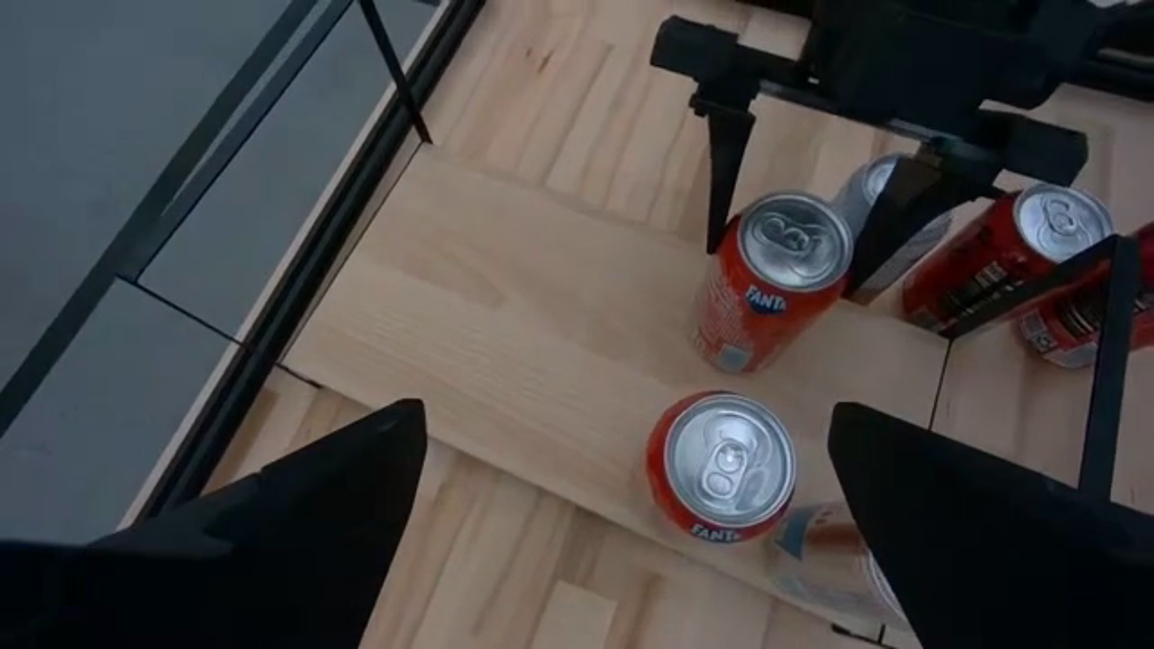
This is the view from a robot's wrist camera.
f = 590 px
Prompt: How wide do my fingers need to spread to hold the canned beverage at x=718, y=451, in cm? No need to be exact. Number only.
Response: 6

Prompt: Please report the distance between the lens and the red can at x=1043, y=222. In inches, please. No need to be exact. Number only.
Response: 13

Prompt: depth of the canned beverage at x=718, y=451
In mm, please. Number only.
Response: 243

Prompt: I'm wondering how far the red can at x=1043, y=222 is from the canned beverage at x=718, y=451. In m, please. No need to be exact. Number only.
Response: 0.25

